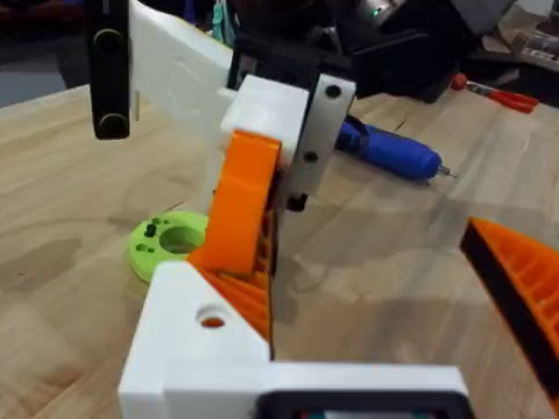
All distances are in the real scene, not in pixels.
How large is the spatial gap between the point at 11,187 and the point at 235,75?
34.0 cm

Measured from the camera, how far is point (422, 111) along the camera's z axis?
75.2cm

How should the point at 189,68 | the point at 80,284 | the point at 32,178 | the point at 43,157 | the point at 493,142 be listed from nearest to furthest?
the point at 189,68 → the point at 80,284 → the point at 32,178 → the point at 43,157 → the point at 493,142

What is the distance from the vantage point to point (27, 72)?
1445mm

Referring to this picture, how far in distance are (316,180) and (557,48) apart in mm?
1399

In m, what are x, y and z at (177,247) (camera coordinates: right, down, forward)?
(-0.096, 0.036, 0.396)

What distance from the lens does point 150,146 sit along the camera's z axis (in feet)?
1.771

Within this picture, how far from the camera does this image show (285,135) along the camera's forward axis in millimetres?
171

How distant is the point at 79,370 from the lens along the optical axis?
291 mm

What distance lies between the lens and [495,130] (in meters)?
0.725

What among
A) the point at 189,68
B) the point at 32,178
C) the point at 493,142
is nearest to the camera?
the point at 189,68

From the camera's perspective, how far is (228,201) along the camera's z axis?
0.499 ft

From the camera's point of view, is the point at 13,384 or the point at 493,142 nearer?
the point at 13,384

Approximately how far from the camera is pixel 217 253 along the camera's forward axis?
151 millimetres

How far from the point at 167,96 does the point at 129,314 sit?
17.5 centimetres

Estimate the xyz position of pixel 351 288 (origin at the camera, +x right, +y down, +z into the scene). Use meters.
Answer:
(0.066, 0.072, 0.392)

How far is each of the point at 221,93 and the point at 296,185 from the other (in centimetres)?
6.5

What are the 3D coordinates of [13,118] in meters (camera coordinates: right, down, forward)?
(-0.350, -0.120, 0.548)

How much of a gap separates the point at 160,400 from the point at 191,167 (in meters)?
0.419

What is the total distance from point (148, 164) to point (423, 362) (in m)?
0.363

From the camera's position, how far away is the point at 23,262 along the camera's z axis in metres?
0.360

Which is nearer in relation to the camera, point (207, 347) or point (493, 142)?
point (207, 347)

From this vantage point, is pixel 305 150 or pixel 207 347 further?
pixel 305 150
